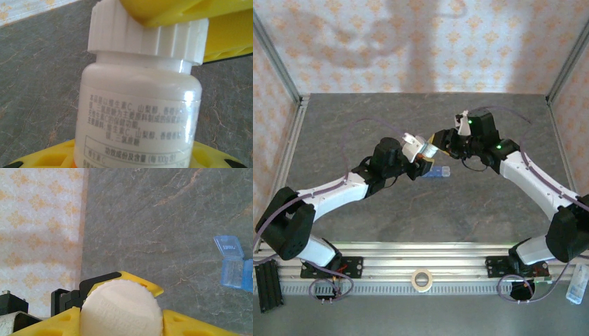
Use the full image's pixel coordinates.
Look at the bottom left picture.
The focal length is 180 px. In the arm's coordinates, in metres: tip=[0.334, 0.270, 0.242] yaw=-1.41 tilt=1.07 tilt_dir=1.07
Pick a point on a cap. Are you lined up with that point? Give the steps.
Cap: pixel (121, 319)
Going straight down, the gripper lands at: (124, 319)
Offset right in the image ≈ 0.008 m
Offset up in the image ≈ 0.003 m
Image right, in the arm's axes = (cos(yaw), sin(yaw)) = (cos(-1.41), sin(-1.41)) = (0.160, -0.987)
Image up, in the arm's axes = (-sin(yaw), cos(yaw)) = (0.987, 0.160)
Move = offset right * image right + offset up * image up = 0.008 * (0.160, -0.987) + 0.003 * (0.987, 0.160) = (0.004, -0.007) m
New position = tip + move = (0.334, 0.270) + (0.004, -0.007) = (0.338, 0.263) m
Length of the move = sqrt(0.004^2 + (-0.007)^2) = 0.008 m
Lined up (within 0.02 m)? 0.008 < 0.02, so yes
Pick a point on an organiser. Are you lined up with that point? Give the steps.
Organiser: pixel (243, 271)
Going straight down, the gripper lands at: (124, 319)
Offset right in the image ≈ -0.023 m, after correcting for the viewing angle (in raw pixels, the point is right of the landing spot)
Offset up in the image ≈ 0.025 m
Image right, in the arm's axes = (cos(yaw), sin(yaw)) = (cos(-1.41), sin(-1.41)) = (0.160, -0.987)
Image up, in the arm's axes = (-sin(yaw), cos(yaw)) = (0.987, 0.160)
Move = offset right * image right + offset up * image up = -0.023 * (0.160, -0.987) + 0.025 * (0.987, 0.160) = (0.021, 0.027) m
New position = tip + move = (0.334, 0.270) + (0.021, 0.027) = (0.355, 0.297) m
Length of the move = sqrt(0.021^2 + 0.027^2) = 0.034 m
Lined up (within 0.02 m)? 0.034 >= 0.02, so no
